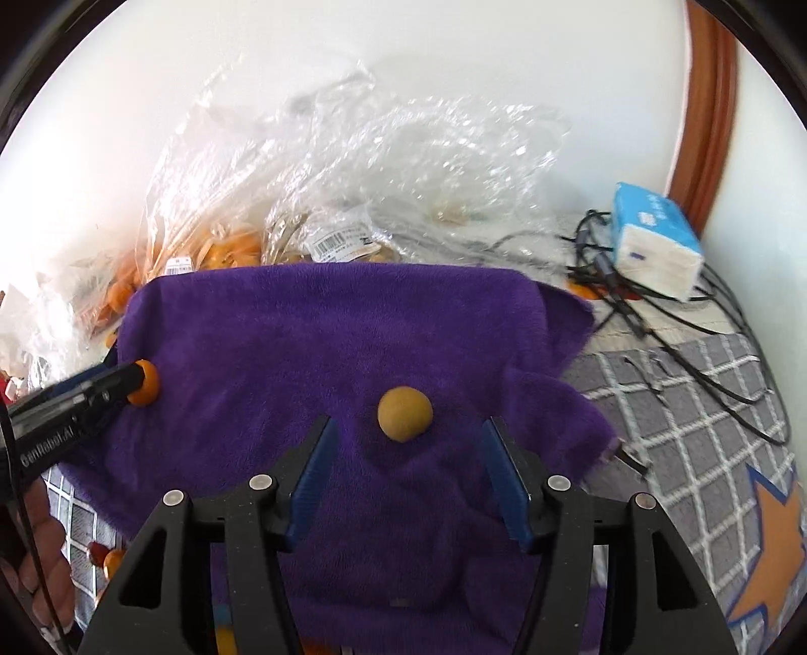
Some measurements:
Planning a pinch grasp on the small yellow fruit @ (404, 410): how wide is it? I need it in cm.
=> 2.7 cm.
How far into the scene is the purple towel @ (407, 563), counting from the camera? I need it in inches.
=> 4.6 in.
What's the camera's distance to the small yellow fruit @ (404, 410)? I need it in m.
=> 0.146 m.
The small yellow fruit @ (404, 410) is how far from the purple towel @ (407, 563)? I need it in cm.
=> 7.5 cm.
